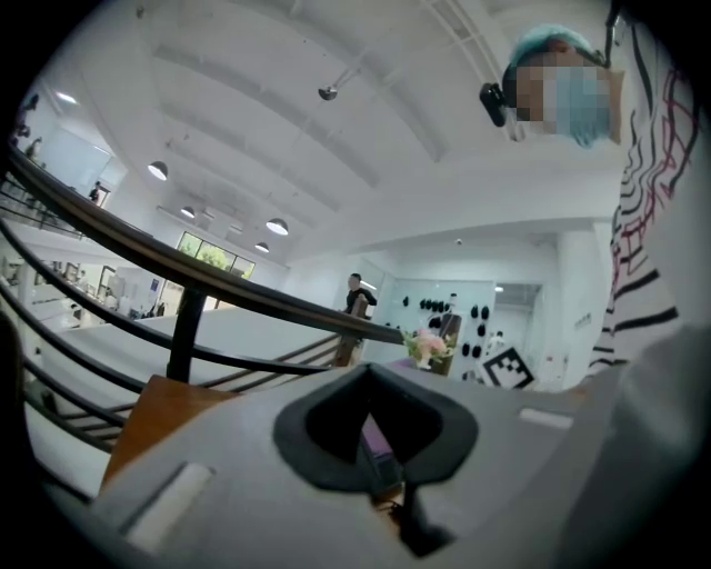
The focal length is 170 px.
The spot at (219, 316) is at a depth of 145 cm.
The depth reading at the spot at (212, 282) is 38 cm.
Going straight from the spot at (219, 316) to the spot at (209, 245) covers 515 cm.
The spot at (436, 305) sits 416 cm from the camera.
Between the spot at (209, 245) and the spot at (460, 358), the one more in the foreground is the spot at (460, 358).
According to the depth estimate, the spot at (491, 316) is 337 cm from the camera.
